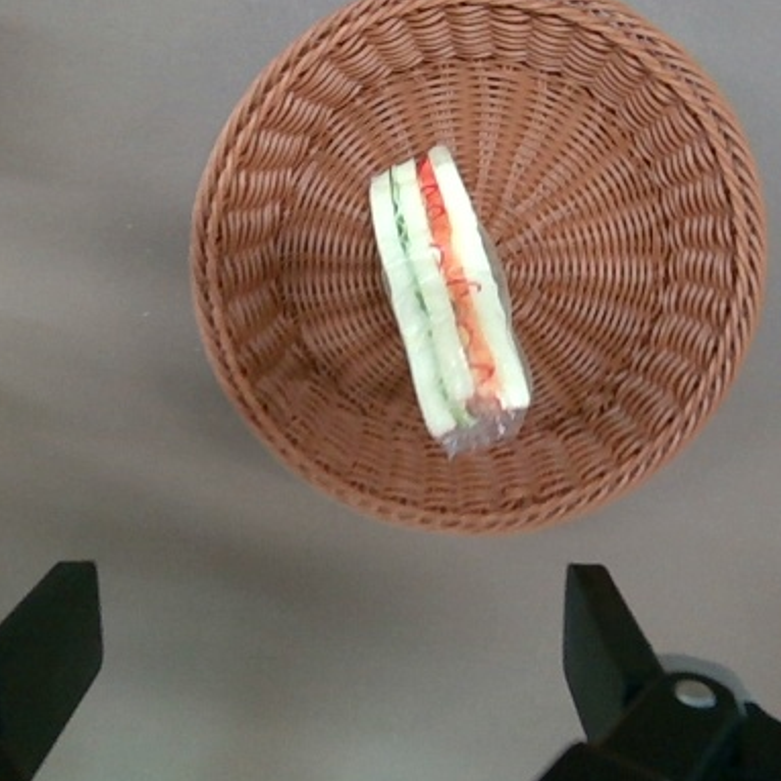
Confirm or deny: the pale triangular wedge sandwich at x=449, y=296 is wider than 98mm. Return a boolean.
False

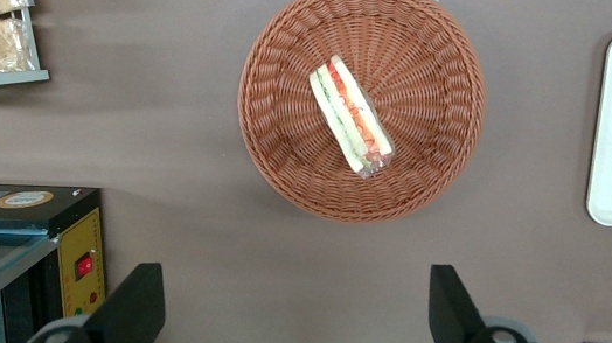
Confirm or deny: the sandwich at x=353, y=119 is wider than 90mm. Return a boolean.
False

